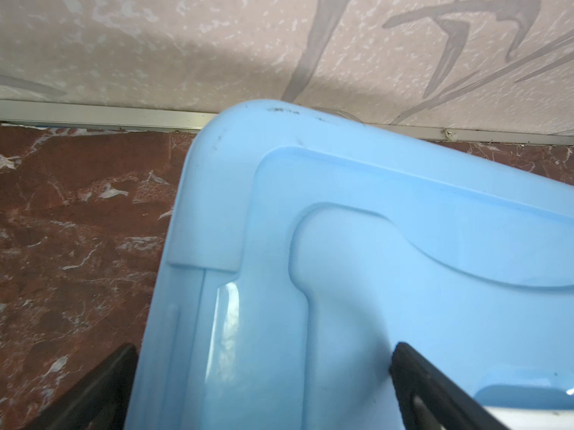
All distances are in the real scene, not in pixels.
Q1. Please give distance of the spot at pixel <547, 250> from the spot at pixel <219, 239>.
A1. Approx. 18.2 cm.

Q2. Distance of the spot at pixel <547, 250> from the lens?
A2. Approx. 15.6 cm.

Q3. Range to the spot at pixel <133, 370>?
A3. Approx. 8.8 cm.

